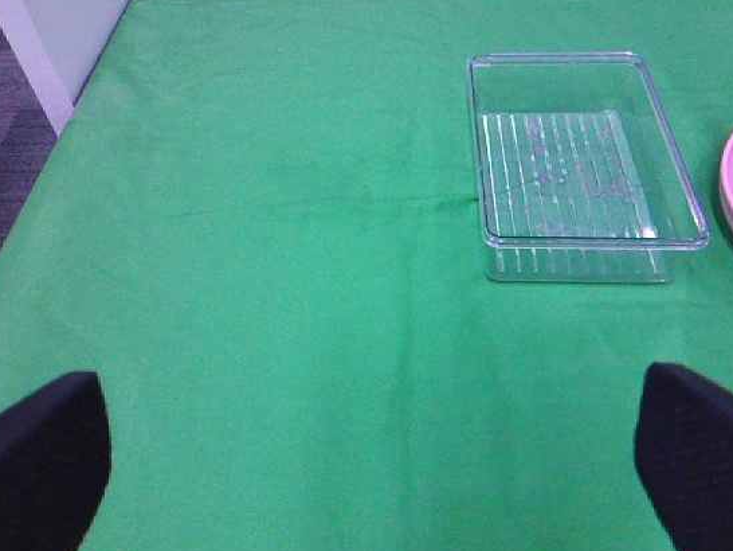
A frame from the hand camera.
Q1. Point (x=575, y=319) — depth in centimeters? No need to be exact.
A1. 42 cm

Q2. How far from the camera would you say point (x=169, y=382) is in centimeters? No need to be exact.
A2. 40 cm

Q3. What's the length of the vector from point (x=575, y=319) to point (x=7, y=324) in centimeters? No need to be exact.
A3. 36 cm

